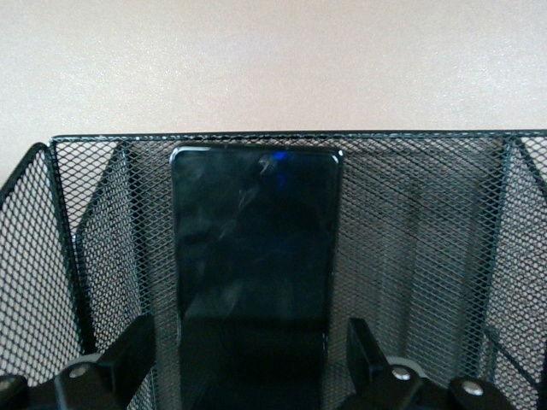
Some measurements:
Prompt: Is it pixel 215,282 or pixel 29,56 that's closer to the camera?
Response: pixel 215,282

Prompt: Pixel 486,357 is how far from the camera? Give it in m.
Response: 0.228 metres

Prompt: Work out how far pixel 206,369 is from pixel 461,307. Give it in m.
Response: 0.179 metres

Prompt: dist pixel 29,56 to pixel 486,357? Give it in m.
Response: 0.362 metres

Prompt: between pixel 206,369 and pixel 139,79 which is further from camera
Response: pixel 139,79

Prompt: Which one is farther, camera-wise: pixel 461,307 or pixel 45,286?
Response: pixel 461,307

Prompt: how far between pixel 45,286 and pixel 139,79
Give it in m.
Response: 0.131 metres

